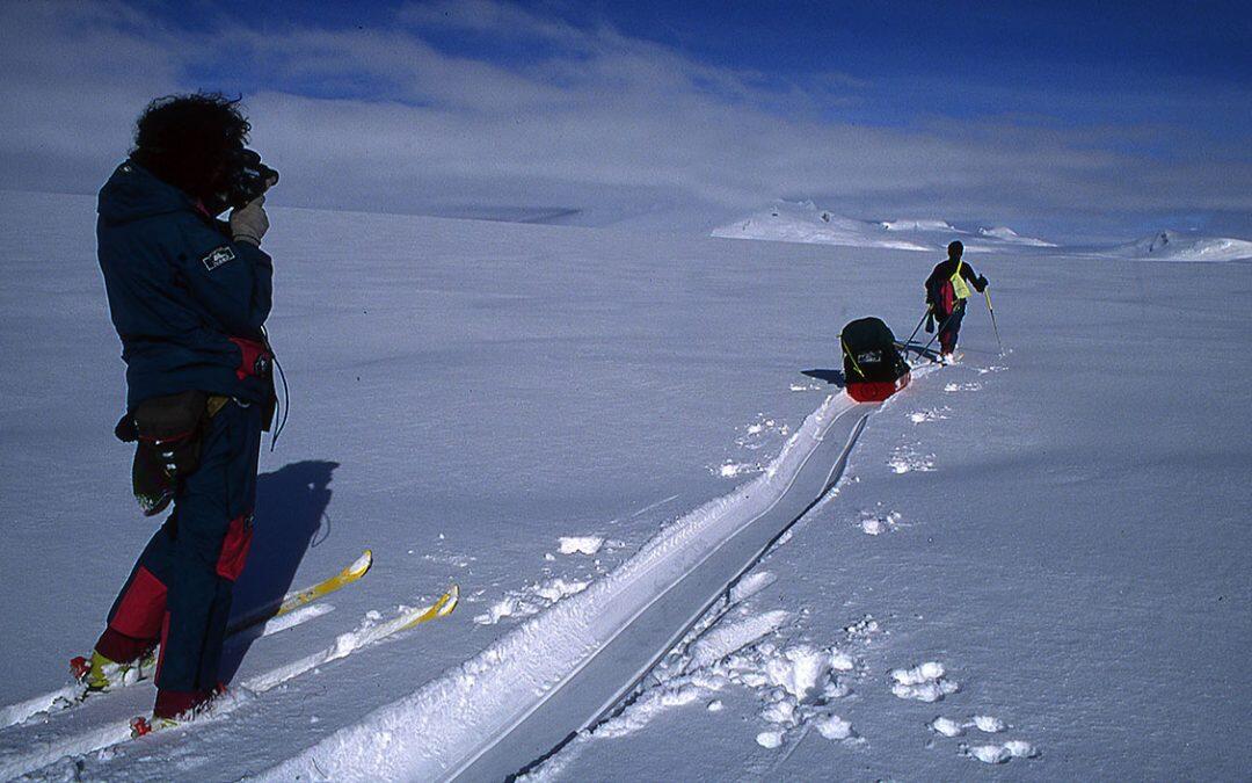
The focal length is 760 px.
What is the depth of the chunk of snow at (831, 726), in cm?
225.4
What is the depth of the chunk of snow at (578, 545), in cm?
368.4
